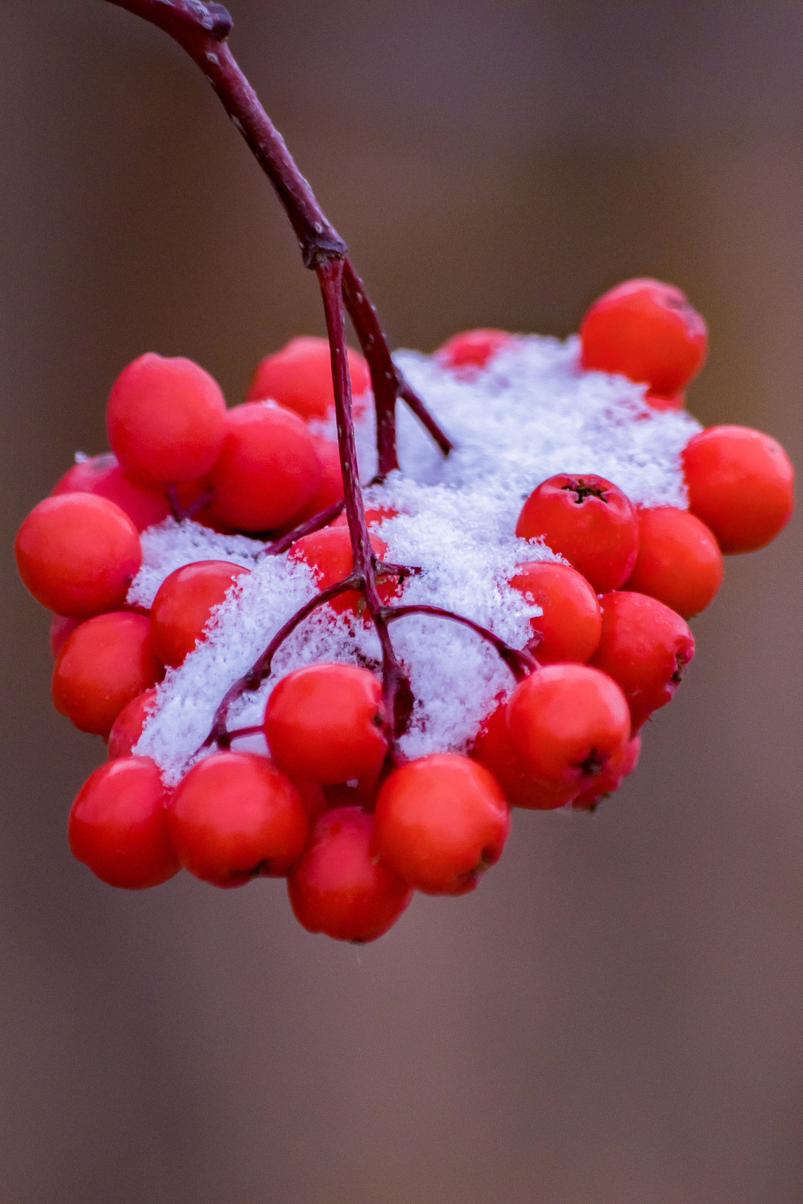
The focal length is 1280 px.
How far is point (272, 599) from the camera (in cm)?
8.5
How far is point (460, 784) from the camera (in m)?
0.074
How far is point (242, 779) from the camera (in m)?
0.076
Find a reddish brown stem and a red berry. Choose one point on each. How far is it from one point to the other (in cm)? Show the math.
Reddish brown stem: pixel (503, 649), depth ≈ 8.1 cm
Red berry: pixel (441, 822), depth ≈ 7.3 cm
Offset in the image plane ≈ 1.1 cm
Depth offset = 8.1 - 7.3 = 0.8 cm
Straight-line distance = sqrt(offset in the image plane^2 + depth offset^2) = sqrt(1.1^2 + 0.8^2) = 1.4 cm
